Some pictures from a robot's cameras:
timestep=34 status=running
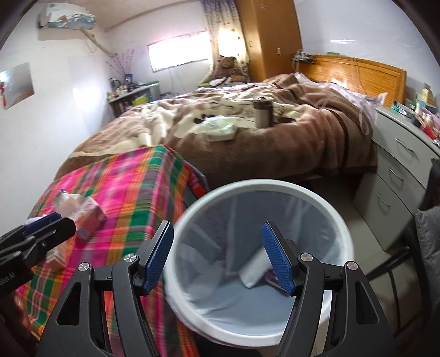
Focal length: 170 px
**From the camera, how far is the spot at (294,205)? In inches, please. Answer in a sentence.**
It's about 10.2 inches away.

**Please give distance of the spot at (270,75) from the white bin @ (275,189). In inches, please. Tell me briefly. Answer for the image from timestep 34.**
Straight line: 73.9 inches.

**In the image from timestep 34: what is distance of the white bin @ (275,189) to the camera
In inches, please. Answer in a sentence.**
The camera is 10.5 inches from the white bin @ (275,189).

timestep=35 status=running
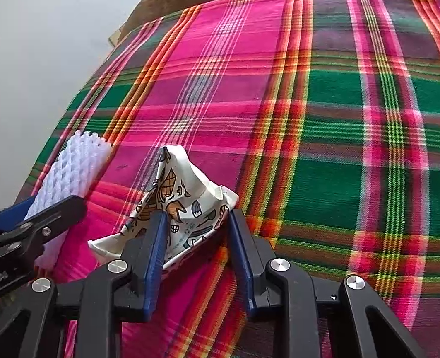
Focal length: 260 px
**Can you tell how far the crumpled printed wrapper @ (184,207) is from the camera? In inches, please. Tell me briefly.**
Roughly 4.7 inches from the viewpoint.

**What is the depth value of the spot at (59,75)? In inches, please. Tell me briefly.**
About 35.3 inches from the camera.

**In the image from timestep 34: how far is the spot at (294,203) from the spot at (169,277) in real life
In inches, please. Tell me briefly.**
~8.5 inches

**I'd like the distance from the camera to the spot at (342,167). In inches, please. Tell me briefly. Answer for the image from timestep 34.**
Close to 23.1 inches.

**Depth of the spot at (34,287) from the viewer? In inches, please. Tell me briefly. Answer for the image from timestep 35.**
Somewhere near 2.3 inches.

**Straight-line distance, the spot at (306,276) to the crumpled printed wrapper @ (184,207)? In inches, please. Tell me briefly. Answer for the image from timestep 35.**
Around 2.6 inches.

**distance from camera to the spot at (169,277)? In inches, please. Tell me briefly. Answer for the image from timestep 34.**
Maybe 6.7 inches.

